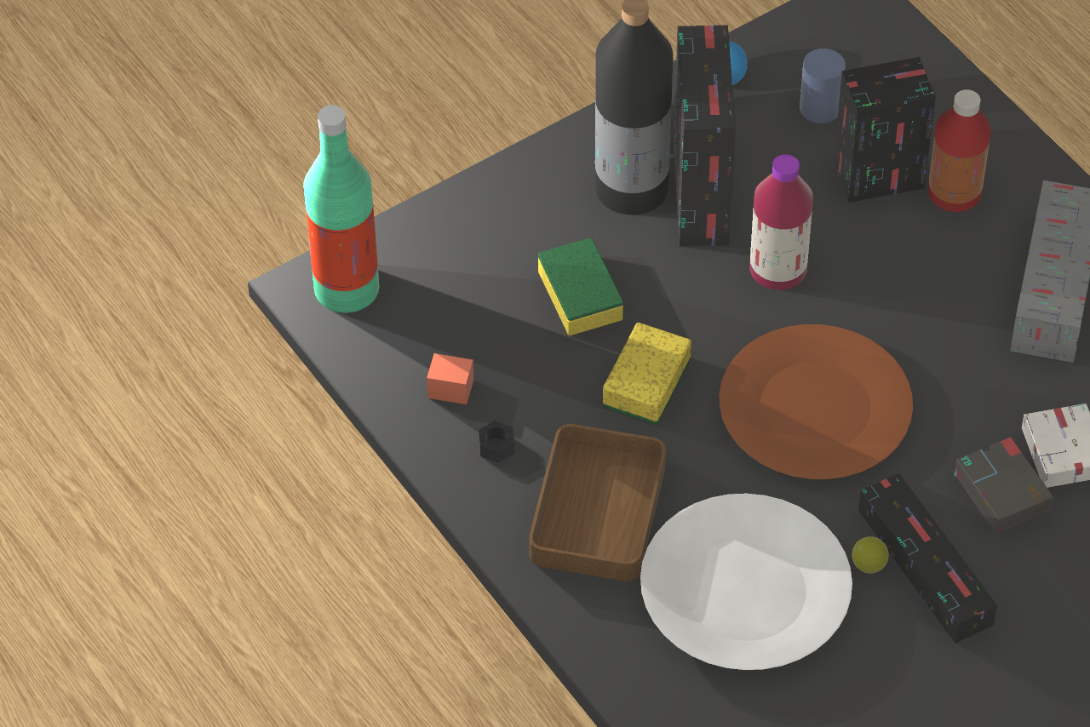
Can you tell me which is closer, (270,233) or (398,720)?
(398,720)

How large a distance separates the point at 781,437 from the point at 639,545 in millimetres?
217

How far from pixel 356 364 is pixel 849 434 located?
1.863ft

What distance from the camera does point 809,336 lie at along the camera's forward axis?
3830 millimetres

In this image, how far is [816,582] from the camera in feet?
11.911

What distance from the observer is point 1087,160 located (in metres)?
4.920

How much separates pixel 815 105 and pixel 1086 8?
121.8 centimetres

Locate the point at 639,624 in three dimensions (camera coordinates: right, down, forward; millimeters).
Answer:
(103, 282, 3609)

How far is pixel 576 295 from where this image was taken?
384.1 cm

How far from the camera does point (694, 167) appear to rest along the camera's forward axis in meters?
3.815

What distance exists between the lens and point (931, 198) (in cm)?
396.7

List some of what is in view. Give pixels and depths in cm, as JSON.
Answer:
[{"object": "box", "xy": [1055, 275], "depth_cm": 381.0}]

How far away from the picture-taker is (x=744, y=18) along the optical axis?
509.9 centimetres

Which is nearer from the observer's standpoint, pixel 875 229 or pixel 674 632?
pixel 674 632

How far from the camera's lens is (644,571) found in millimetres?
3623

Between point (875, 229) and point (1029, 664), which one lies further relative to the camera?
point (875, 229)

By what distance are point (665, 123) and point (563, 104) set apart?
1.150 m

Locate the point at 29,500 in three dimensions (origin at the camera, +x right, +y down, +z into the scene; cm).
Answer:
(-70.4, 18.7, 456.6)
